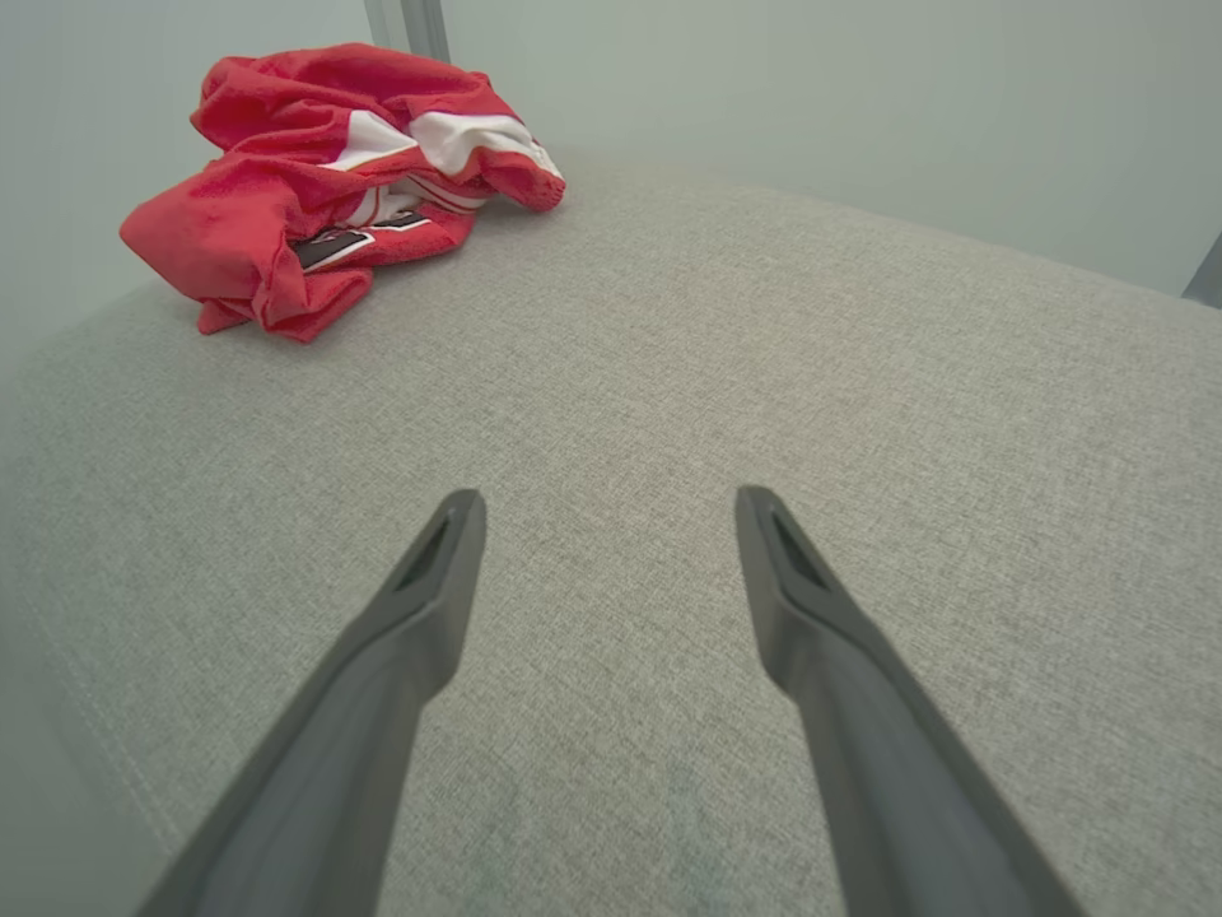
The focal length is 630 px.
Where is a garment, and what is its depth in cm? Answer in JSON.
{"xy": [373, 142], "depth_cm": 34.6}
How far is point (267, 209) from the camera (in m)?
0.29
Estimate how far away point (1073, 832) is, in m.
0.15
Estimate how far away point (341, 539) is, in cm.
24.2
